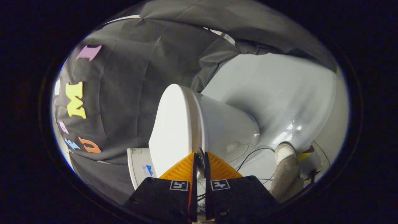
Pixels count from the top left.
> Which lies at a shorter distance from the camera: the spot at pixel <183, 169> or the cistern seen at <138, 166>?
spot at pixel <183, 169>
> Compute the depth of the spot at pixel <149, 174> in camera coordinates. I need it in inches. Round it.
14
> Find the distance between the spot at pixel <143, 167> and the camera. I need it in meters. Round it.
0.39
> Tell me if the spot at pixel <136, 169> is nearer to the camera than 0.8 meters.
yep
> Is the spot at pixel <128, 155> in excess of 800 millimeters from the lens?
nope
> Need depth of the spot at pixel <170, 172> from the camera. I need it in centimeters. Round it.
8
